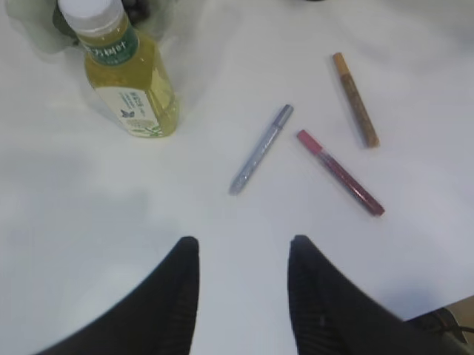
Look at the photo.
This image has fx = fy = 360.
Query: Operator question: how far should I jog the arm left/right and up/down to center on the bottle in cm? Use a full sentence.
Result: In the plane normal to the approach direction, the tool must move to align with the bottle by 9.7 cm left and 3.6 cm up.
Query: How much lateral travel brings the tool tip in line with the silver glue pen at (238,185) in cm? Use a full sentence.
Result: Relative to the jaws, the side-to-side position of the silver glue pen is 0.3 cm left.
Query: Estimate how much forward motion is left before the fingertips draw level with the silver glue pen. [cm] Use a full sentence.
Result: The fingertips would draw level with the silver glue pen after a forward move of 27.5 cm.
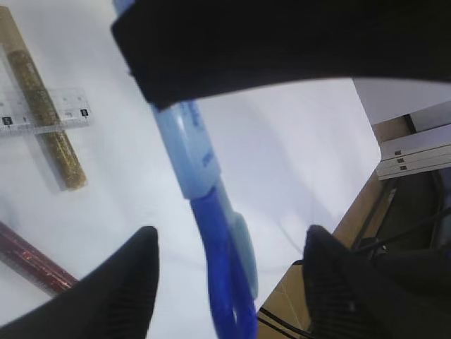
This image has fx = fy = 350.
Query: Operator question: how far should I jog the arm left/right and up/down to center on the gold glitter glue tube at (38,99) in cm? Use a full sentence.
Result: In the plane normal to the approach direction, the tool must move to align with the gold glitter glue tube at (38,99) by 12.6 cm left and 2.6 cm up.
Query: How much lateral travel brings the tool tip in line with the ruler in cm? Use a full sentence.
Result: Relative to the jaws, the side-to-side position of the ruler is 13.1 cm left.
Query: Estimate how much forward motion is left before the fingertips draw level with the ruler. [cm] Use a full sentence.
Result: The fingertips would draw level with the ruler after a forward move of 10.7 cm.
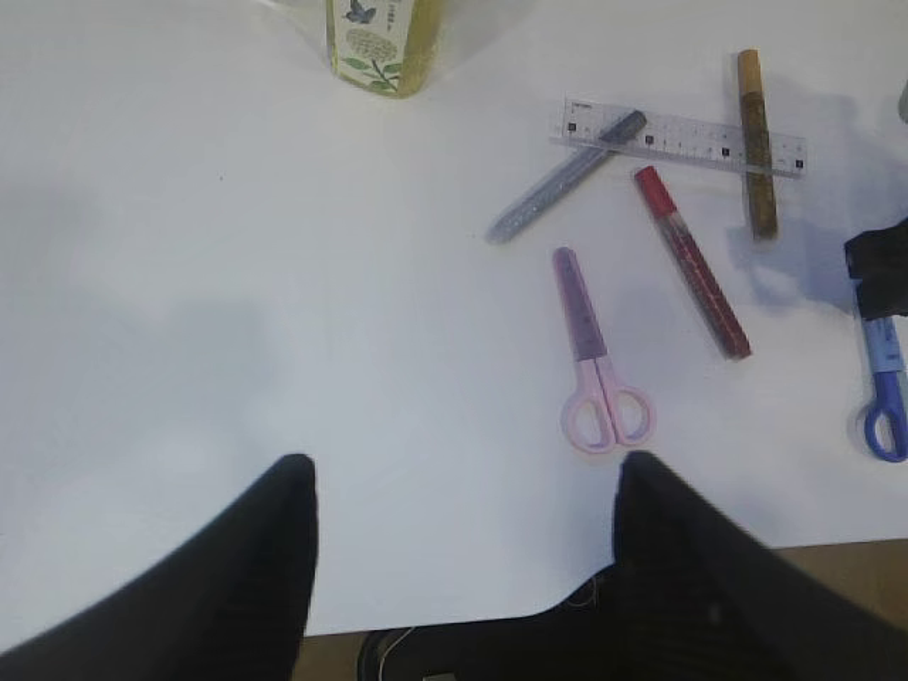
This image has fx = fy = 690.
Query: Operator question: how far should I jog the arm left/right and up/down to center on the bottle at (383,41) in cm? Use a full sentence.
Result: In the plane normal to the approach direction, the tool must move to align with the bottle at (383,41) by 4.2 cm left and 7.6 cm up.
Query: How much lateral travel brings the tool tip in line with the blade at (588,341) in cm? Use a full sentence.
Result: Relative to the jaws, the side-to-side position of the blade at (588,341) is 7.4 cm right.
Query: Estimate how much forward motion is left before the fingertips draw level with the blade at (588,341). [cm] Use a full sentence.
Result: The fingertips would draw level with the blade at (588,341) after a forward move of 27.4 cm.
